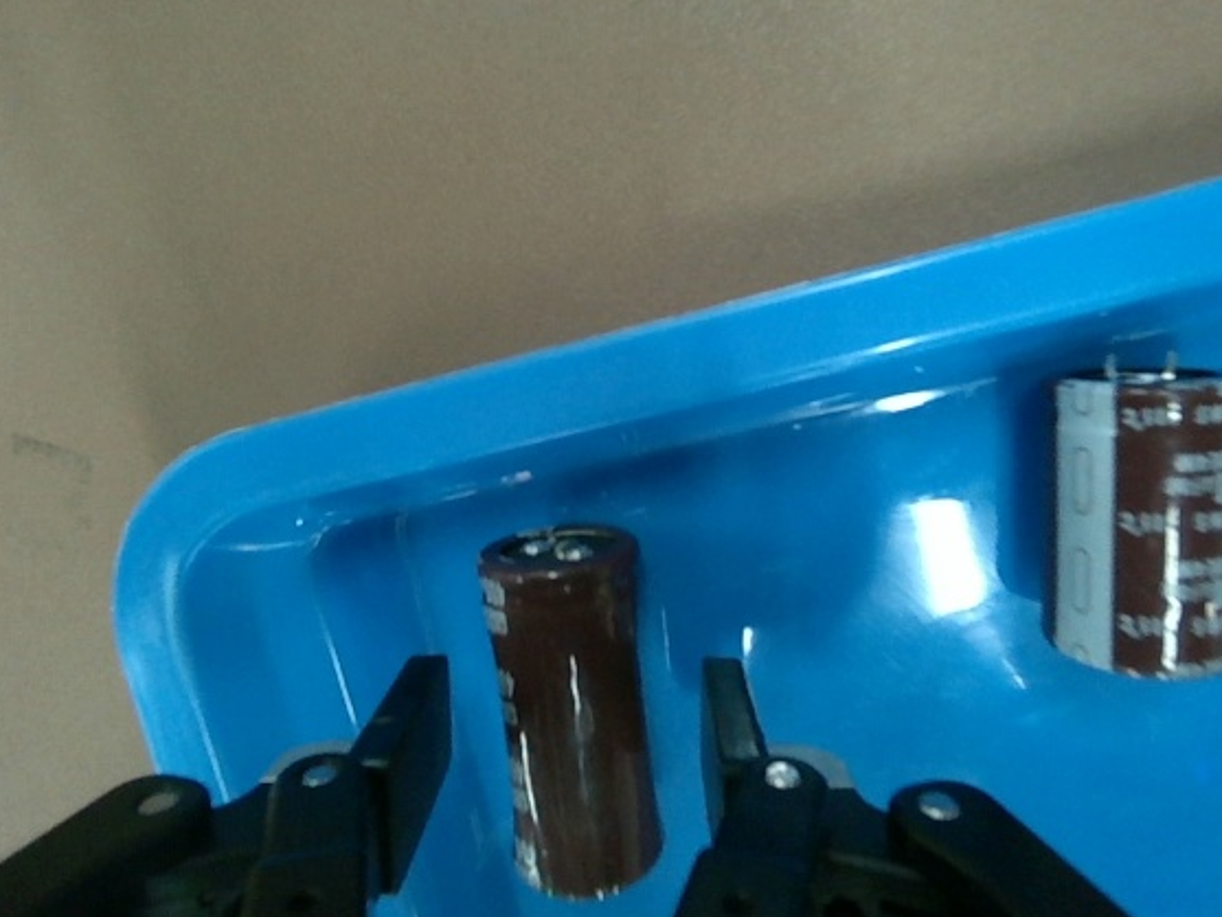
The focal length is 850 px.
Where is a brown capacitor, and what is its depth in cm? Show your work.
Position in the image: (569, 705)
Edges: (504, 718), (644, 706)
Size in the image = sqrt((644 - 504)^2 + (718 - 706)^2) = 141 px
True size ≈ 2.4 cm
Distance from the camera = focal length * true size / size in the image = 850 * 2.4 / 141 = 14.5 cm
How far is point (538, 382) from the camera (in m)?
0.135
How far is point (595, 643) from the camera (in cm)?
13.8
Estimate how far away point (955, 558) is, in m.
0.160
